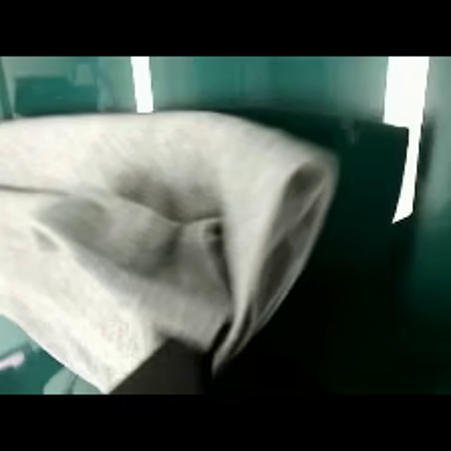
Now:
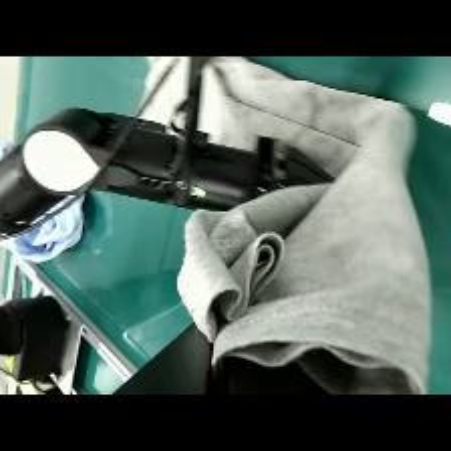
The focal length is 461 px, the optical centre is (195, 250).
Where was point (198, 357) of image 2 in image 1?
on the gripper
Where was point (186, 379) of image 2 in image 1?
on the gripper
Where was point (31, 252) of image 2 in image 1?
out of view
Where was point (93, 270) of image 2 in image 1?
out of view
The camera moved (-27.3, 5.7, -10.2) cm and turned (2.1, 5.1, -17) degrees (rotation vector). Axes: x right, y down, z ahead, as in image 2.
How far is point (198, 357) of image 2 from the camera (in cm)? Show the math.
In image 1: it moves with the camera, so can't triangulate
Depth ≈ 12.4 cm
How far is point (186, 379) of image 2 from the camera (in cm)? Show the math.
In image 1: it moves with the camera, so can't triangulate
Depth ≈ 11.2 cm
